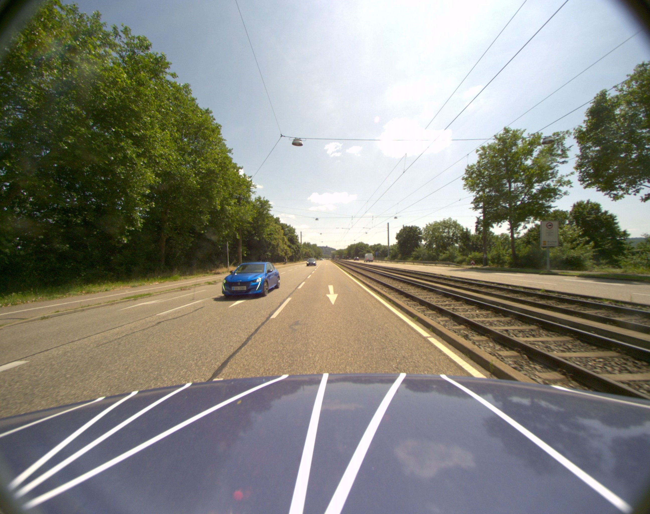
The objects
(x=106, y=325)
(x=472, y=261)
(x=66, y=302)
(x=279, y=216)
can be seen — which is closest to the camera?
(x=106, y=325)

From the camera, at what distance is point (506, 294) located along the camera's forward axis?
9.49 metres

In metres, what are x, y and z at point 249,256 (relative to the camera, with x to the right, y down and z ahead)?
(-13.27, -0.46, 39.60)

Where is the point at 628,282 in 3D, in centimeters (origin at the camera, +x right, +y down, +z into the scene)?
(1844, 138, 1392)

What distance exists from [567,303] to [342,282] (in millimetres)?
9799

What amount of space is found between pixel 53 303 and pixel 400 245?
211ft

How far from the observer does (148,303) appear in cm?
976

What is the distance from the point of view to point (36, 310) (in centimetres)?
806

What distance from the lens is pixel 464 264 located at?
125 feet

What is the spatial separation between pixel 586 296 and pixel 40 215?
1120 inches

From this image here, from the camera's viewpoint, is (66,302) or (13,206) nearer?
(66,302)

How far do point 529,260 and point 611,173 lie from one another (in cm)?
1098

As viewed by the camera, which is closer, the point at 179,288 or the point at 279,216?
the point at 179,288

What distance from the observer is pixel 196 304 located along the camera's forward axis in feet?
28.9

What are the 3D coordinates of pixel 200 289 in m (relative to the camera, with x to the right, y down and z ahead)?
(-7.67, 1.84, 13.91)

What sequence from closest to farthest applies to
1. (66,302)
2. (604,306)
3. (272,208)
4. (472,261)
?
(604,306) < (66,302) < (472,261) < (272,208)

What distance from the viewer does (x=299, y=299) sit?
9.15 m

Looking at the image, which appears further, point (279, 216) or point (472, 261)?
point (279, 216)

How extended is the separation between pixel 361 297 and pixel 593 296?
907 cm

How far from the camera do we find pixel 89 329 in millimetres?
5974

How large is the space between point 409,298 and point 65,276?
20345 mm

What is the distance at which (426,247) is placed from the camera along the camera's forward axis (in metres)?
53.6

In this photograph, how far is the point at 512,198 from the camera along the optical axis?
25714 millimetres
